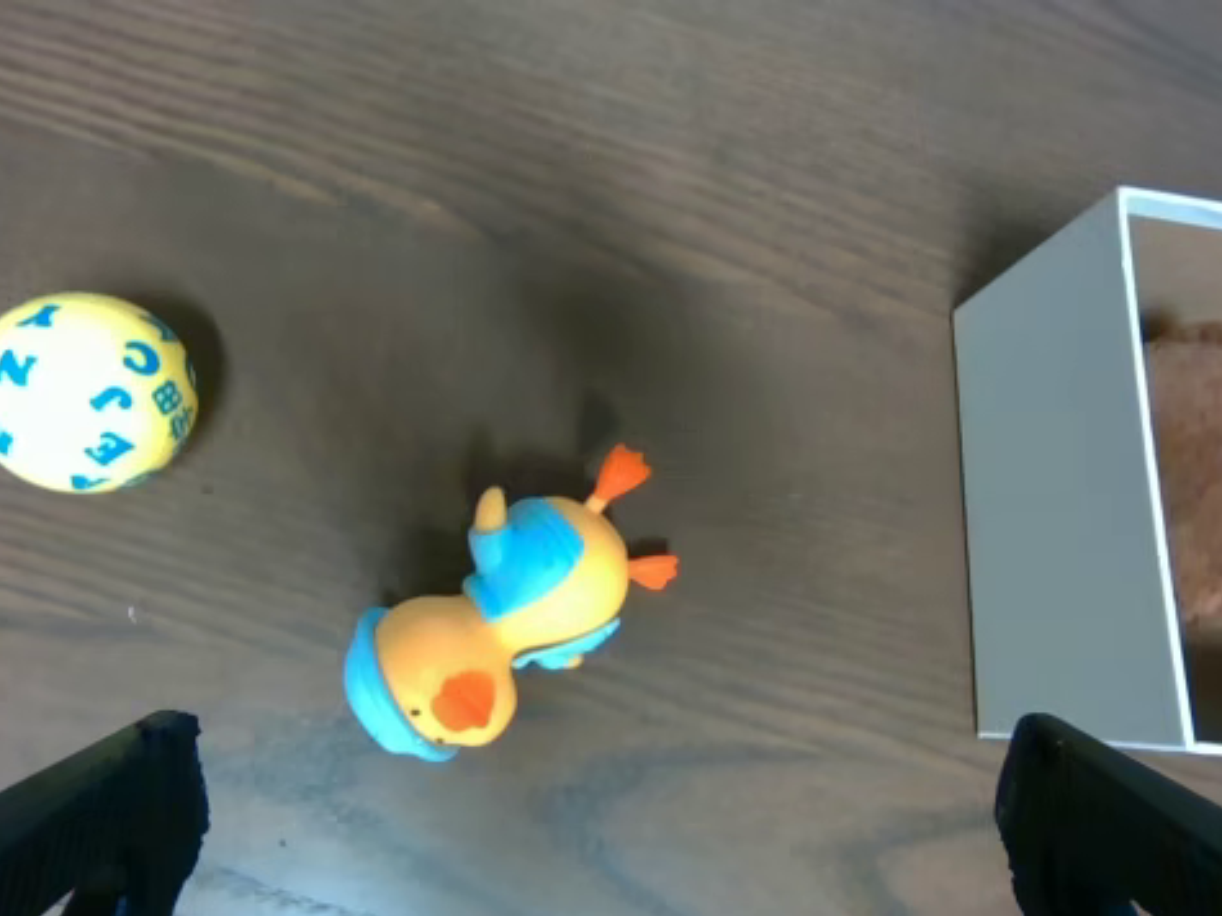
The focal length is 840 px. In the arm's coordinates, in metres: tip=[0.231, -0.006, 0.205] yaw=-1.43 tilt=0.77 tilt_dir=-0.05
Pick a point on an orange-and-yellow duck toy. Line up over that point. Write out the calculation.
Orange-and-yellow duck toy: pixel (443, 647)
Spot straight below the gripper: (488, 731)
Gap right in the image ≈ -0.016 m
Gap up in the image ≈ 0.024 m
Image right, in the arm's axes = (cos(yaw), sin(yaw)) = (cos(-1.43), sin(-1.43)) = (0.140, -0.990)
Image up, in the arm's axes = (-sin(yaw), cos(yaw)) = (0.990, 0.140)
Move = gap right × image right + gap up × image up = -0.016 × (0.140, -0.990) + 0.024 × (0.990, 0.140) = (0.022, 0.019) m
New position = tip + move = (0.231, -0.006) + (0.022, 0.019) = (0.253, 0.013) m
Distance to move = √(0.022² + 0.019²) = 0.029 m
Lined up already (within 0.02 m)? 0.029 ≥ 0.02, so no
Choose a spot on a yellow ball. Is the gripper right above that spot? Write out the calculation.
Yellow ball: pixel (78, 382)
Spot straight below the gripper: (488, 731)
Gap right in the image ≈ -0.127 m
Gap up in the image ≈ 0.099 m
Image right, in the arm's axes = (cos(yaw), sin(yaw)) = (cos(-1.43), sin(-1.43)) = (0.140, -0.990)
Image up, in the arm's axes = (-sin(yaw), cos(yaw)) = (0.990, 0.140)
Move = gap right × image right + gap up × image up = -0.127 × (0.140, -0.990) + 0.099 × (0.990, 0.140) = (0.080, 0.140) m
New position = tip + move = (0.231, -0.006) + (0.080, 0.140) = (0.311, 0.134) m
Distance to move = √(0.080² + 0.140²) = 0.161 m
Lined up (within 0.02 m)? 0.161 ≥ 0.02, so no
